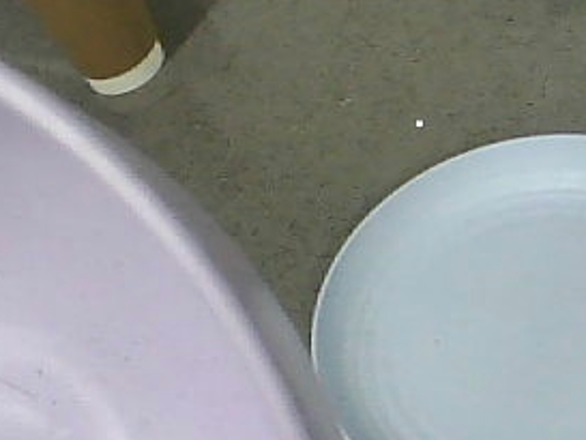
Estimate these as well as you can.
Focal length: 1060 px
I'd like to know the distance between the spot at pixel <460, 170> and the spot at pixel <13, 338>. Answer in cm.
44.8

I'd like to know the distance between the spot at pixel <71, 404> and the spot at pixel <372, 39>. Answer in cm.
59.5

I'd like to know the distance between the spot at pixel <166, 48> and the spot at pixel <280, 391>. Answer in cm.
70.7

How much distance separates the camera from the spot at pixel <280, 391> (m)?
0.100

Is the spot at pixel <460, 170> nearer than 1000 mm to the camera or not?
Yes

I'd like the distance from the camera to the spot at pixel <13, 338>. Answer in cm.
14.9

